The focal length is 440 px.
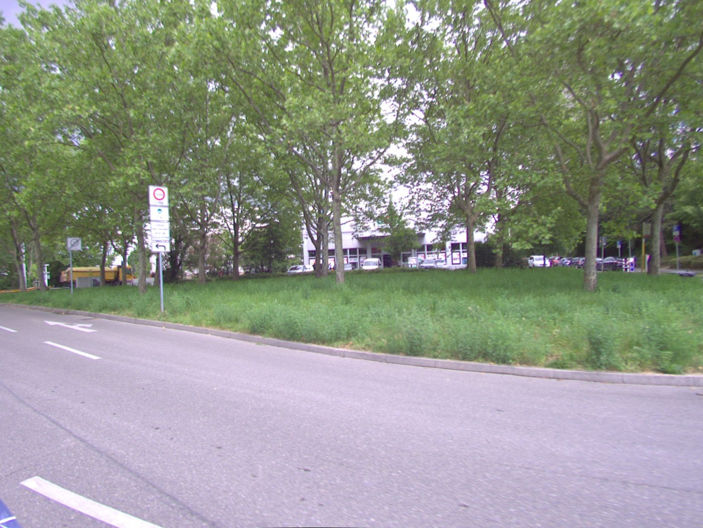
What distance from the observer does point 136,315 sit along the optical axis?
43.1 feet

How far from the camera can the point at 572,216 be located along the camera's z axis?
36947 millimetres

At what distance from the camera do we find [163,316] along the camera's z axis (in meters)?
12.7

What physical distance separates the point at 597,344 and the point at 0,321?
1755 centimetres

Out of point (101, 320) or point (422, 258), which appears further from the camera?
point (422, 258)

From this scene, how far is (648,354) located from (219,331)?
781 cm

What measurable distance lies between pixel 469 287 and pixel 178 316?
984cm

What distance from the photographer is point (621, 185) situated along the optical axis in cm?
1452

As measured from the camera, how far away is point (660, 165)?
22.4 metres

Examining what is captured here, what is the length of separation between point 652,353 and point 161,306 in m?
13.1

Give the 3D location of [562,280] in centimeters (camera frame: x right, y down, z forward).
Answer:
(845, 66, 1835)

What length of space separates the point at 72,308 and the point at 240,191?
2732cm

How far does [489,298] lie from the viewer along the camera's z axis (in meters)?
13.6

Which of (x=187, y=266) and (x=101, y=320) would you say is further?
(x=187, y=266)

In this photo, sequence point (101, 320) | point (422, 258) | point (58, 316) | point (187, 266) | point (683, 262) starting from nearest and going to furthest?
point (101, 320) < point (58, 316) < point (683, 262) < point (187, 266) < point (422, 258)

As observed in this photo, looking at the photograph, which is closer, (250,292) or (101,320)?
(101,320)

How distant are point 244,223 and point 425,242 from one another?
92.6ft

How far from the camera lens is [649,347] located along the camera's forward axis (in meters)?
6.77

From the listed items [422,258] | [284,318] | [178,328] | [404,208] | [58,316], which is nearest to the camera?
[284,318]

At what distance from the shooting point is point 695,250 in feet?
158

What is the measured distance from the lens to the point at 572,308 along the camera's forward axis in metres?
10.2

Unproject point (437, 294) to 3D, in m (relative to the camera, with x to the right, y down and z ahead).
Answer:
(2.42, 0.85, 12.74)

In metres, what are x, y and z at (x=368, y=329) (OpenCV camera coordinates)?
(0.29, 1.17, 8.06)
